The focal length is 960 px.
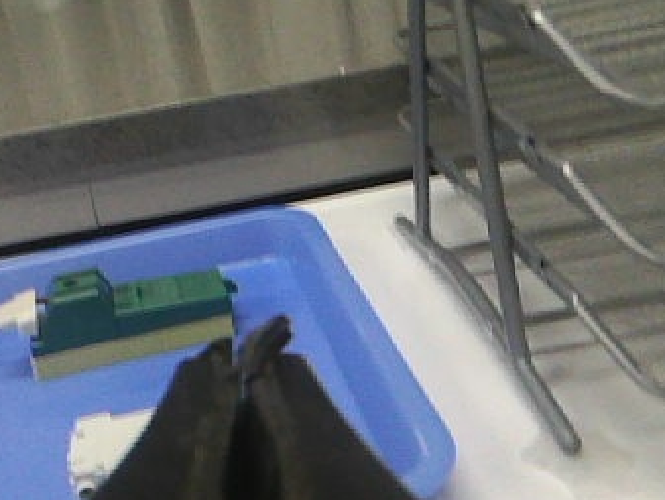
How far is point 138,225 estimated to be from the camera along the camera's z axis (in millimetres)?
751

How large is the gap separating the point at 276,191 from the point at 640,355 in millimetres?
342

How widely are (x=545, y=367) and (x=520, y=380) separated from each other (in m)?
0.038

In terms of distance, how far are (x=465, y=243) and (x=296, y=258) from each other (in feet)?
0.363

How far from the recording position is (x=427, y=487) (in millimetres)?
390

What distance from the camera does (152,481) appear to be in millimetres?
87

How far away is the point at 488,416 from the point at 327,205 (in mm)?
300

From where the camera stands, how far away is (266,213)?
66.8 cm

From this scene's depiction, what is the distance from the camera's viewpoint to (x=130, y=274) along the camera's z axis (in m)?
0.653

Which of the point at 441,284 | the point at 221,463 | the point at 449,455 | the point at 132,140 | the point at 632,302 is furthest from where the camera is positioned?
the point at 132,140

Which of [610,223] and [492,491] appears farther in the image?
[492,491]

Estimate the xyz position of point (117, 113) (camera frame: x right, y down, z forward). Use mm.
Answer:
(-162, -103, 711)

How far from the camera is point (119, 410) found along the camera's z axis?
0.514m

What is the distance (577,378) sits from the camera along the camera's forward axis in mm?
502

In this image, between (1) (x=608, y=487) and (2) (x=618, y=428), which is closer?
(1) (x=608, y=487)

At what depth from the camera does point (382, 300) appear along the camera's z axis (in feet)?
1.978

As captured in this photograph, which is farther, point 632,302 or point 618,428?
point 632,302

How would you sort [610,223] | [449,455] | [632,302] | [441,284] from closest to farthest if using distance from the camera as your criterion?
[610,223]
[449,455]
[632,302]
[441,284]

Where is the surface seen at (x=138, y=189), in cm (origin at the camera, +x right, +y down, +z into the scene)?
(-15.0, -4.6, 73.7)

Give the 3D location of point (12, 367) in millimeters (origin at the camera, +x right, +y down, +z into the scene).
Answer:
(-191, 70, 567)

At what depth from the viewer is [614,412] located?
0.473 metres

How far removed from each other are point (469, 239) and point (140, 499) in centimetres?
57.0

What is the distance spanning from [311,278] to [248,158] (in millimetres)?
176
